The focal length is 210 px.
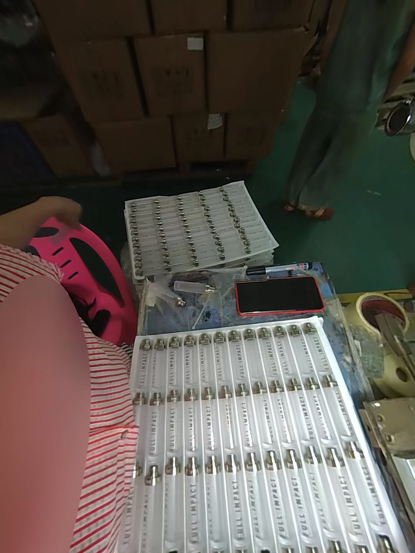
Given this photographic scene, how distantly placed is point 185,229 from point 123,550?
0.687 metres

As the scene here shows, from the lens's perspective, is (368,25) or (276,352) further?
(368,25)

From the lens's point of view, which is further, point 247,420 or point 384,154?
point 384,154

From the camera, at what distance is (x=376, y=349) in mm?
374

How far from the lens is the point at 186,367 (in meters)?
0.352

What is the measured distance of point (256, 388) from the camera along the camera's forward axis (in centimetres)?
33.3

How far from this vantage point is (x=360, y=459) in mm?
276

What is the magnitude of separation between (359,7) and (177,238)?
1.019 metres

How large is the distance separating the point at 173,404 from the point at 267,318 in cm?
21.7

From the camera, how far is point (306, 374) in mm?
341

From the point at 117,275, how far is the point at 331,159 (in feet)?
3.928

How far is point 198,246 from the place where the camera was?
0.684 m

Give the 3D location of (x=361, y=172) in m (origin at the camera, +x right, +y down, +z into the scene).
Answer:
(0.791, -0.535, 1.089)

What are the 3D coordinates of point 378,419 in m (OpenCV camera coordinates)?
(0.218, 0.183, 0.271)

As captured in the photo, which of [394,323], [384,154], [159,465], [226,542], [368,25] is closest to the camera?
[226,542]

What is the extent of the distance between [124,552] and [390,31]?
1.427m

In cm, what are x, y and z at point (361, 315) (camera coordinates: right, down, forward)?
(29.5, 7.5, 40.8)

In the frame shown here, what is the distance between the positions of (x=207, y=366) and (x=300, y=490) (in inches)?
7.35

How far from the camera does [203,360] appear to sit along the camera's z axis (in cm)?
35.5

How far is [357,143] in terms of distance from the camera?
986 mm

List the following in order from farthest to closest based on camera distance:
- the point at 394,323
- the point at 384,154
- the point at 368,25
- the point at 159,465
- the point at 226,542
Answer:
the point at 384,154 → the point at 368,25 → the point at 394,323 → the point at 159,465 → the point at 226,542

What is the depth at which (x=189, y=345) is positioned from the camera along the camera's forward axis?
0.371 metres

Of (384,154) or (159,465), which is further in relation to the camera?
(384,154)
